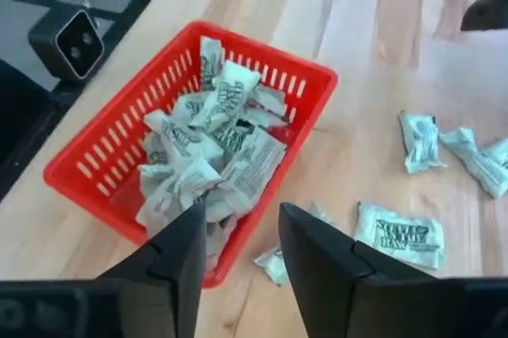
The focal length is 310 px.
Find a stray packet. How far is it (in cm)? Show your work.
Pixel: (406, 238)
Opposite edges: (357, 224), (444, 247)
Size in the image = sqrt((444 - 357)**2 + (247 - 224)**2) = 90 px
Real size ~ 5.3 cm
Distance = focal length * real size / size in the image = 310 * 5.3 / 90 = 18.3 cm
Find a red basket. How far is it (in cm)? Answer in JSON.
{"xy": [91, 174], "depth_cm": 18.9}
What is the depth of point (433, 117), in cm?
24.2
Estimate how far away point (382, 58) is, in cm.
27.6
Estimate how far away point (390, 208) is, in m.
0.208
